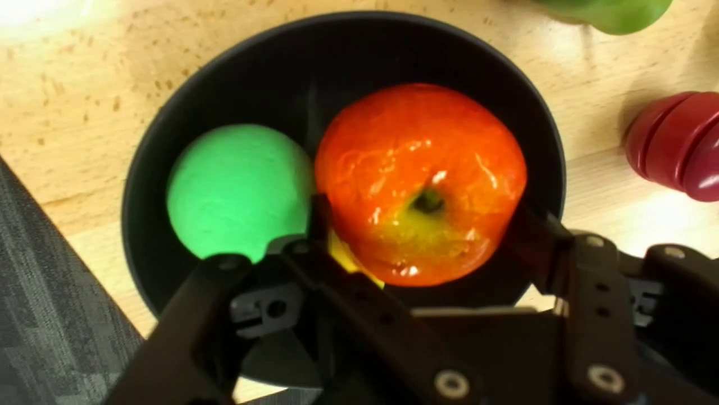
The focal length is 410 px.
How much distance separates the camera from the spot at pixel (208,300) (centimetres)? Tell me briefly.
The depth is 9.6cm.
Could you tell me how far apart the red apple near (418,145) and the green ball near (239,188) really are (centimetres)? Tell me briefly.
Close to 6.3cm.
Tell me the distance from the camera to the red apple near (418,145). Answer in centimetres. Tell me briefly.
13.6cm from the camera.
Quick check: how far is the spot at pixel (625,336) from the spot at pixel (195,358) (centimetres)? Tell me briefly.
roughly 8.2cm
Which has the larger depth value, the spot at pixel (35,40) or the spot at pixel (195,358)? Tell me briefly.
The spot at pixel (35,40) is the farther one.
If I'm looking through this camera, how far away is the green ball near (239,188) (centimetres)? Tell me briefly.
14.3cm from the camera.
